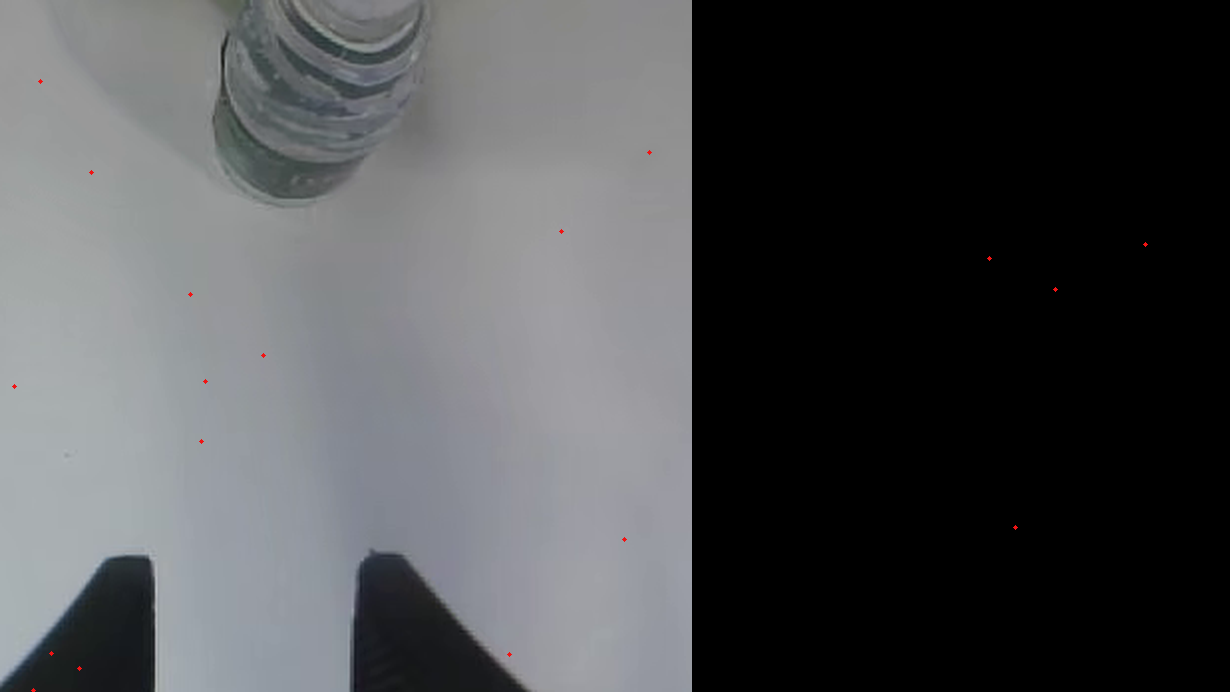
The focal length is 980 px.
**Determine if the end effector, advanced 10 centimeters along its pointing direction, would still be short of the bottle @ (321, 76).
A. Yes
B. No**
A

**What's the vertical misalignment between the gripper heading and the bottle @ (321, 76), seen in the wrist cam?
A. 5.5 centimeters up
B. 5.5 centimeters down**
A

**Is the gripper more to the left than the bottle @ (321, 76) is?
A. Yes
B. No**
A

